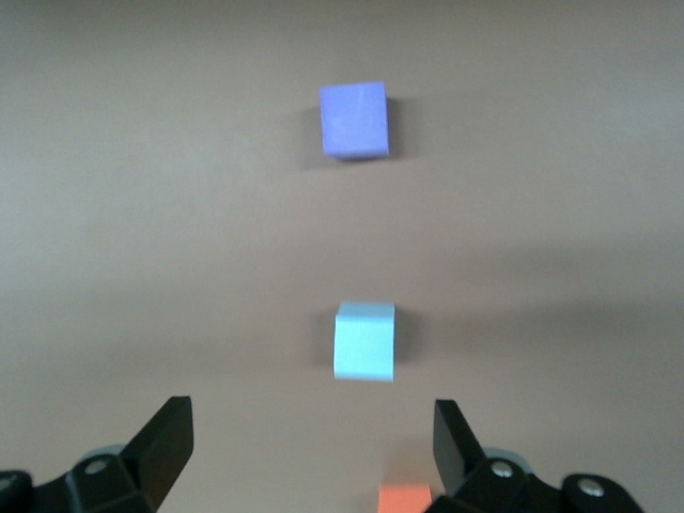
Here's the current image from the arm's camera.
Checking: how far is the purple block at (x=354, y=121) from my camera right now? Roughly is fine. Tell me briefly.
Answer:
38cm or so.
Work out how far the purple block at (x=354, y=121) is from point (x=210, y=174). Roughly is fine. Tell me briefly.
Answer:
About 18cm.
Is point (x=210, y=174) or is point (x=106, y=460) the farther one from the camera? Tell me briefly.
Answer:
Point (x=210, y=174) lies farther out.
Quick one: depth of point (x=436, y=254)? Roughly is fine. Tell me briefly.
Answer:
It's 45cm away.
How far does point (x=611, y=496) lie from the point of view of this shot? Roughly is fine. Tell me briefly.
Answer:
Close to 9cm.
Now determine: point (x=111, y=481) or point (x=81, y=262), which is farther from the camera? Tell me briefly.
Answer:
point (x=81, y=262)
